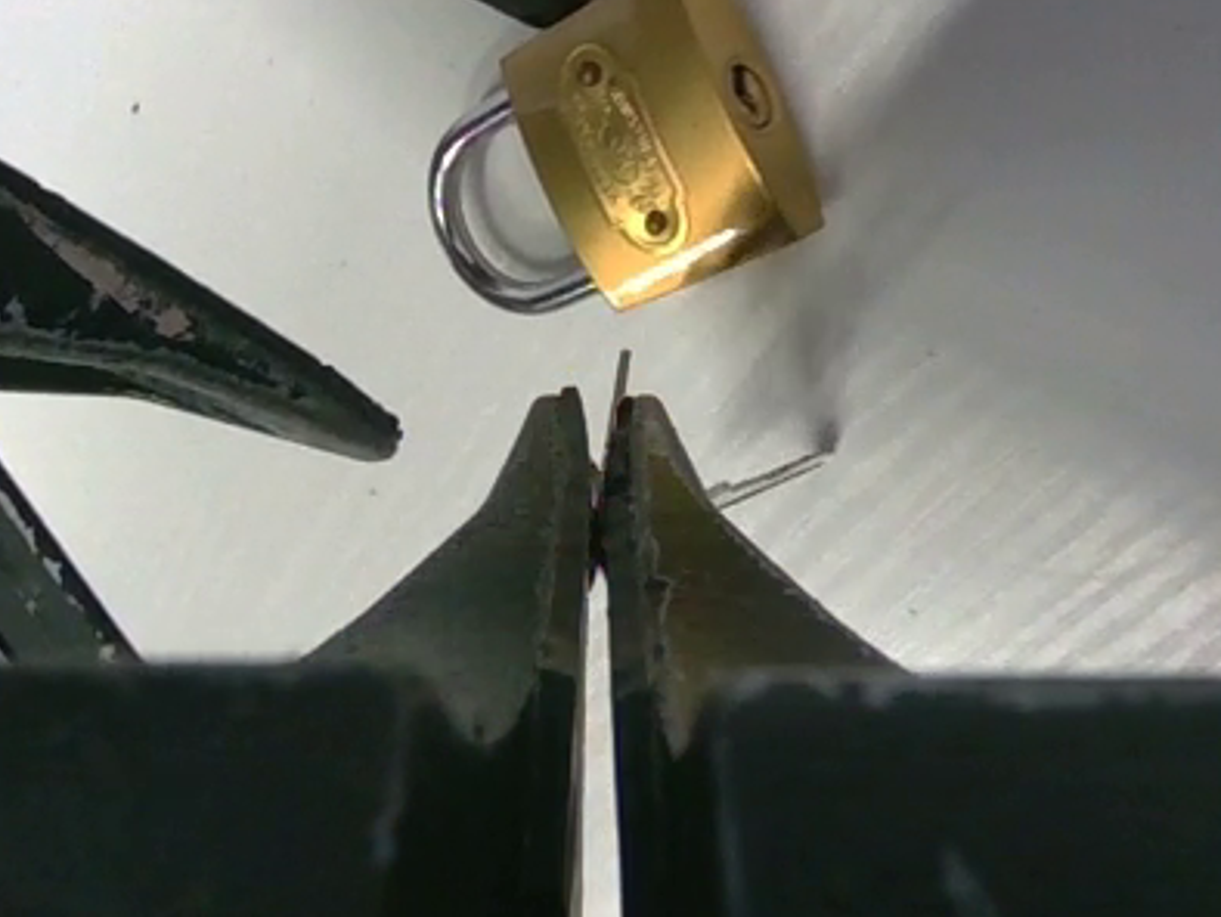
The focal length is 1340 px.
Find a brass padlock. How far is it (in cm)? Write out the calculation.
Location: (646, 103)
Edges: (549, 29), (668, 292)
Span in the image = √((668 − 549)² + (292 − 29)²) = 289 px
True span ≈ 3.6 cm
Distance = focal length × true span / span in the image = 1340 × 3.6 / 289 = 16.7 cm
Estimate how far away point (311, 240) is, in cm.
22.3
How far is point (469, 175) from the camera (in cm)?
19.7
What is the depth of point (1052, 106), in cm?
14.3
